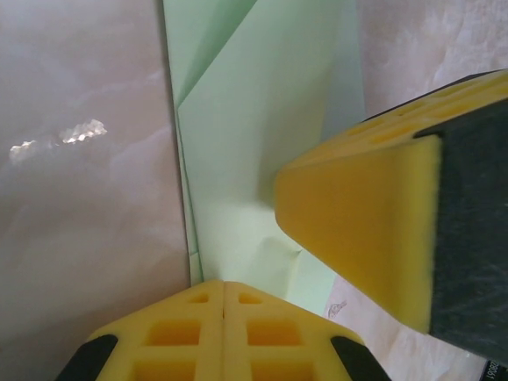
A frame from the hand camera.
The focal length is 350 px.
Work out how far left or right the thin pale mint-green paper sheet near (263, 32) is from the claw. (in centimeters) My estimate is 1.1 cm to the right.
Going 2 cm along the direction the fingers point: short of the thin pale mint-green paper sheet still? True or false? true
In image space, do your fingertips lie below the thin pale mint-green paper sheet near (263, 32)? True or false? True.
